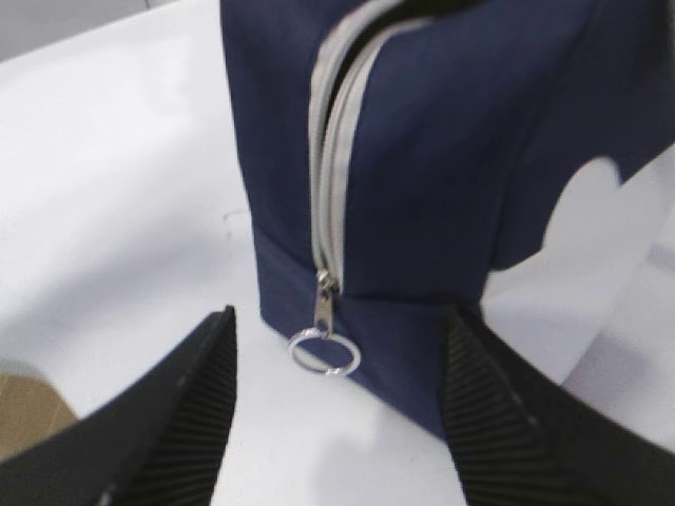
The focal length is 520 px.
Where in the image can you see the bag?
(454,158)

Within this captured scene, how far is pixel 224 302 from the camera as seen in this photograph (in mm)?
319

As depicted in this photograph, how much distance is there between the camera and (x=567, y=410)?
0.078 m

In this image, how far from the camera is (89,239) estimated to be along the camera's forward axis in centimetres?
37.1

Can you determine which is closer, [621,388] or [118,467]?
[118,467]

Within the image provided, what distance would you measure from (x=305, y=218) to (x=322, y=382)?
0.129 m

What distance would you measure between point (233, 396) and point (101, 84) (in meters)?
0.529

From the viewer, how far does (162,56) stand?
23.55 inches

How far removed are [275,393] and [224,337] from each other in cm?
17.8

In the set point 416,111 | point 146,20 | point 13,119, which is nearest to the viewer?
point 416,111

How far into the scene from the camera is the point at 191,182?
0.413 meters

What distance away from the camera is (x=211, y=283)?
33.2cm

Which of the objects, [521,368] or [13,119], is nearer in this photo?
[521,368]

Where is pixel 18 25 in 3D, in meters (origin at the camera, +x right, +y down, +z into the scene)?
(-0.544, -0.353, 0.881)

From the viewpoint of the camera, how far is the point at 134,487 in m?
0.062

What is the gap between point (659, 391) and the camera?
25.7 cm

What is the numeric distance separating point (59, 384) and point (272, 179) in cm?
19.4

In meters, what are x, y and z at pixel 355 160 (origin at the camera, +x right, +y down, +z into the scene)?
(0.004, -0.019, 0.137)
